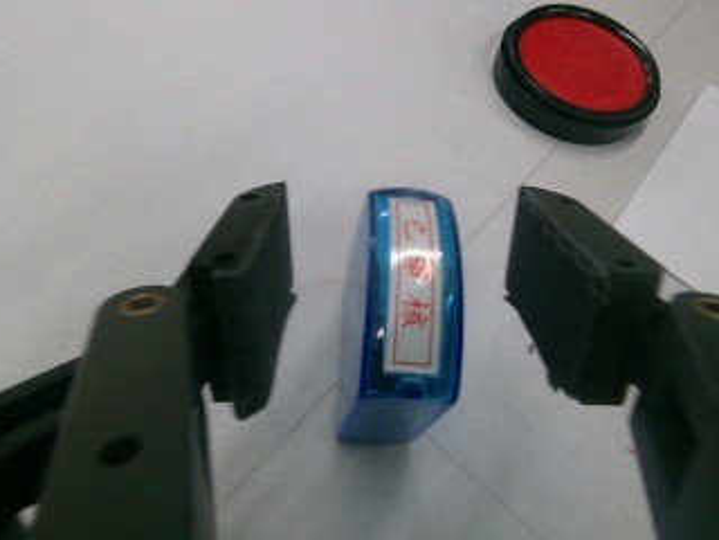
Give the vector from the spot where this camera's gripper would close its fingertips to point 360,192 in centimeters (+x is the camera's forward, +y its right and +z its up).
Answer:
(6.6, -0.6, 2.3)

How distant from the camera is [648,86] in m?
0.20

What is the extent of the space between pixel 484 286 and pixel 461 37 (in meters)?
0.12

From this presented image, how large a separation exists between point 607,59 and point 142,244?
0.647 feet

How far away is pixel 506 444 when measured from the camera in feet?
0.46

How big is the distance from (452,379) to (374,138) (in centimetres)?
11.4

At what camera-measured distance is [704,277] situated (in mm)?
172

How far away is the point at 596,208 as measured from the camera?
0.18 m

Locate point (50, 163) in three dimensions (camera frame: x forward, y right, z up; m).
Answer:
(0.165, -0.104, 0.036)

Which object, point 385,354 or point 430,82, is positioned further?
point 430,82

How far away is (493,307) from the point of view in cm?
15.8

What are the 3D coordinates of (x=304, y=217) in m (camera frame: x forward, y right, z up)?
(0.166, -0.019, 0.018)

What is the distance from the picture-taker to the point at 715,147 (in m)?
0.20

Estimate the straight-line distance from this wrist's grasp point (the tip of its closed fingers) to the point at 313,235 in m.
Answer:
0.06

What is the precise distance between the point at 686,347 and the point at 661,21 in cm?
24.3

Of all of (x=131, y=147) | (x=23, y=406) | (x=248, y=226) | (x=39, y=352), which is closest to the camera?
(x=23, y=406)

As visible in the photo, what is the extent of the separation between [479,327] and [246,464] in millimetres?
80

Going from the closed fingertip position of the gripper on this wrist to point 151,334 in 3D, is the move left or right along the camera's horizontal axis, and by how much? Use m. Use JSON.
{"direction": "left", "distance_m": 0.037}

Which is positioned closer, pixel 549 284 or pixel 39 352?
pixel 549 284

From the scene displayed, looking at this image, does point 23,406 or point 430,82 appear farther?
point 430,82

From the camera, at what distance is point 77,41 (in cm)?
19.1

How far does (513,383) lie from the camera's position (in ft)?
0.48

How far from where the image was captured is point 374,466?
0.13 m

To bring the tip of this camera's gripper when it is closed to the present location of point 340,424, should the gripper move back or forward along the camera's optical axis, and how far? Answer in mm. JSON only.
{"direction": "forward", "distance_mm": 20}

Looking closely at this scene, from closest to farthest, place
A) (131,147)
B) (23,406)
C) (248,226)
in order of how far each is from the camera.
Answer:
(23,406)
(248,226)
(131,147)

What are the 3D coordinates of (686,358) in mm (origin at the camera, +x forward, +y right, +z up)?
(67, 46, -12)

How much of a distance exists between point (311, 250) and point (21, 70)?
0.427ft
